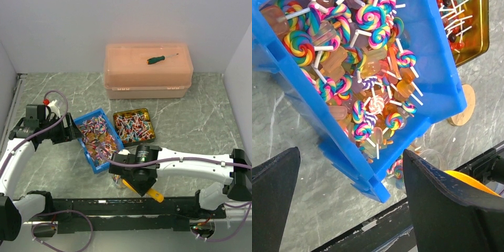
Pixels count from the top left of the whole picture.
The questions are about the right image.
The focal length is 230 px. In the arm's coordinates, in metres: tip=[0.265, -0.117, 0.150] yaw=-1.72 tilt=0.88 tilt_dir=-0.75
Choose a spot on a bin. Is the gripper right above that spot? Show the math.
Bin: pixel (432, 79)
Spot straight below the gripper: (285, 122)
Gap right in the image ≈ 0.144 m
Gap up in the image ≈ 0.051 m
Image right, in the arm's axes = (cos(yaw), sin(yaw)) = (cos(-1.72), sin(-1.72)) = (-0.149, -0.989)
Image up, in the arm's axes = (-sin(yaw), cos(yaw)) = (0.989, -0.149)
Move = gap right × image right + gap up × image up = 0.144 × (-0.149, -0.989) + 0.051 × (0.989, -0.149) = (0.029, -0.150) m
Target = tip + move = (0.265, -0.117) + (0.029, -0.150) = (0.294, -0.267) m
Distance to move = √(0.029² + (-0.150)²) = 0.153 m
Lined up (within 0.02 m)? 0.153 ≥ 0.02, so no
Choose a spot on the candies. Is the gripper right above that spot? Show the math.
Candies: pixel (358, 68)
Spot straight below the gripper: (285, 122)
Gap right in the image ≈ 0.059 m
Gap up in the image ≈ 0.060 m
Image right, in the arm's axes = (cos(yaw), sin(yaw)) = (cos(-1.72), sin(-1.72)) = (-0.149, -0.989)
Image up, in the arm's axes = (-sin(yaw), cos(yaw)) = (0.989, -0.149)
Move = gap right × image right + gap up × image up = 0.059 × (-0.149, -0.989) + 0.060 × (0.989, -0.149) = (0.051, -0.067) m
Target = tip + move = (0.265, -0.117) + (0.051, -0.067) = (0.316, -0.184) m
Distance to move = √(0.051² + (-0.067)²) = 0.084 m
Lined up (within 0.02 m)? 0.084 ≥ 0.02, so no
